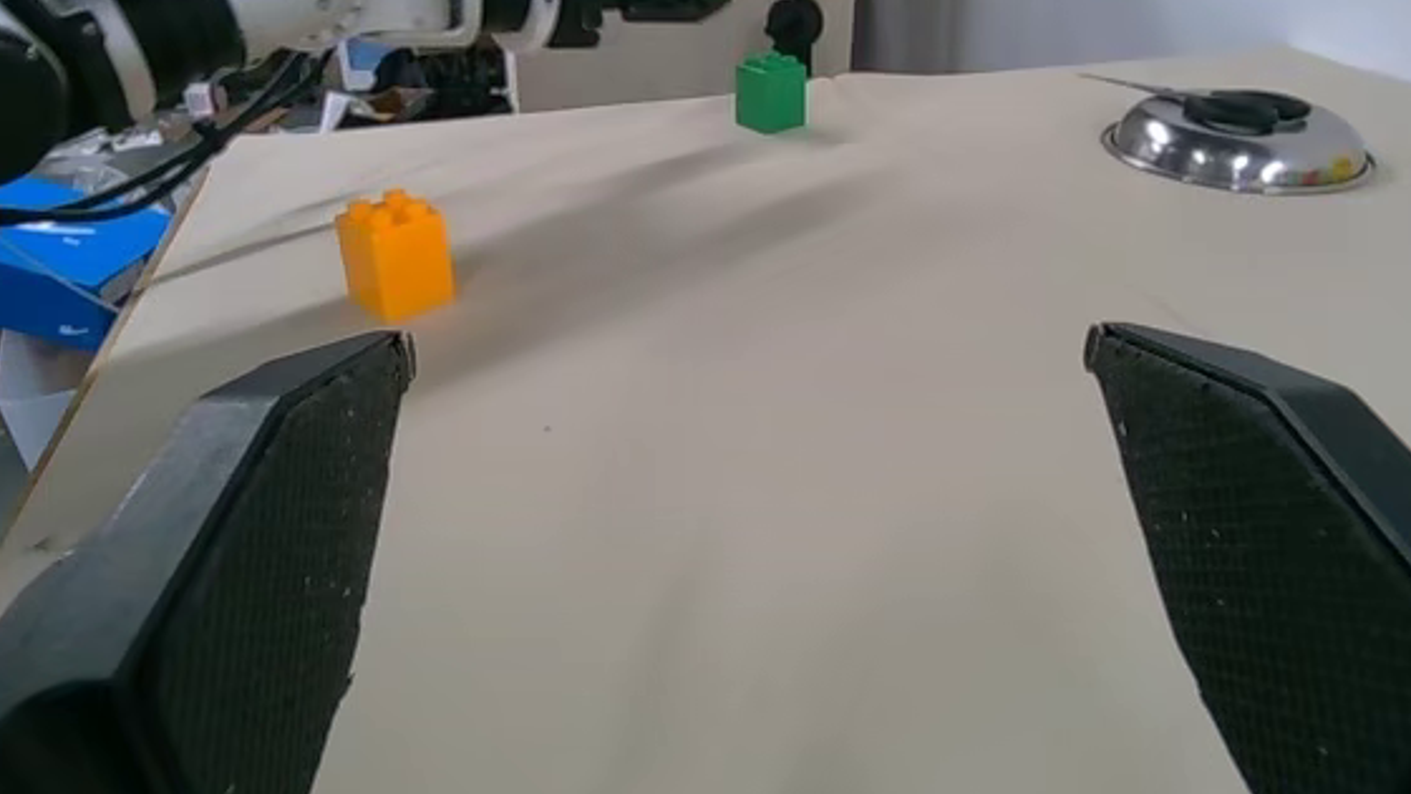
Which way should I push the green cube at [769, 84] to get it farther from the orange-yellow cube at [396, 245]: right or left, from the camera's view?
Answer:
right
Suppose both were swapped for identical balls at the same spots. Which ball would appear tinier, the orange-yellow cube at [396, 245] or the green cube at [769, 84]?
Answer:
the green cube
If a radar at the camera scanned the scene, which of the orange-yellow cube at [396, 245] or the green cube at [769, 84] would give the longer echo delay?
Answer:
the green cube
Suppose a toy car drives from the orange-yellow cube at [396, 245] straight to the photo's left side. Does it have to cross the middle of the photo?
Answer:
no
